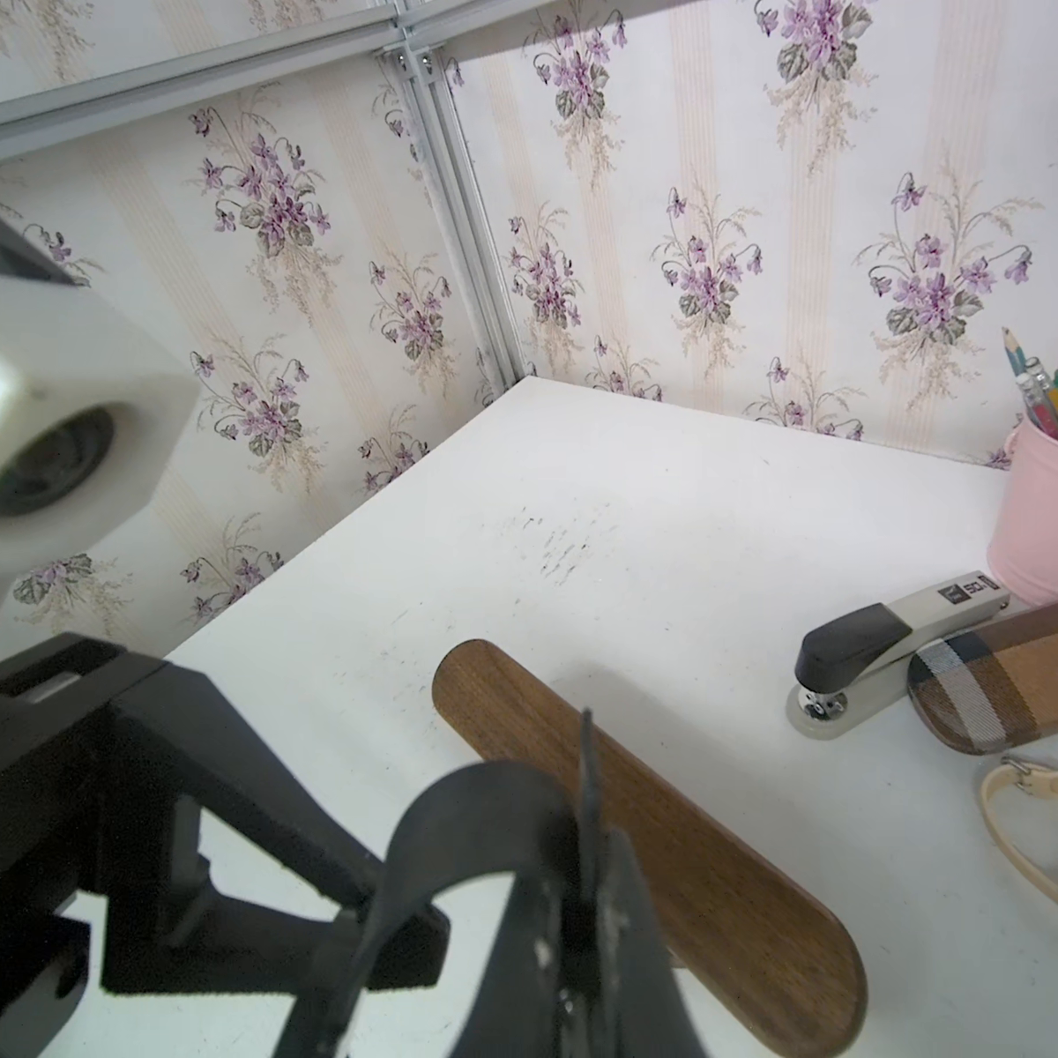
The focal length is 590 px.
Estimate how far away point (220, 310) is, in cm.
59.1
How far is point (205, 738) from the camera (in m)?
0.121
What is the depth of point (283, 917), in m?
0.135
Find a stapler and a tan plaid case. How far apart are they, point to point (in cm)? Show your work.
Stapler: at (851, 663), depth ≈ 33.2 cm
Tan plaid case: at (1021, 677), depth ≈ 32.4 cm
Gap in the image plane ≈ 9.0 cm
Depth gap = 33.2 - 32.4 = 0.8 cm
Distance = √(gap in the image plane² + depth gap²) = √(9.0² + 0.8²) = 9.0 cm
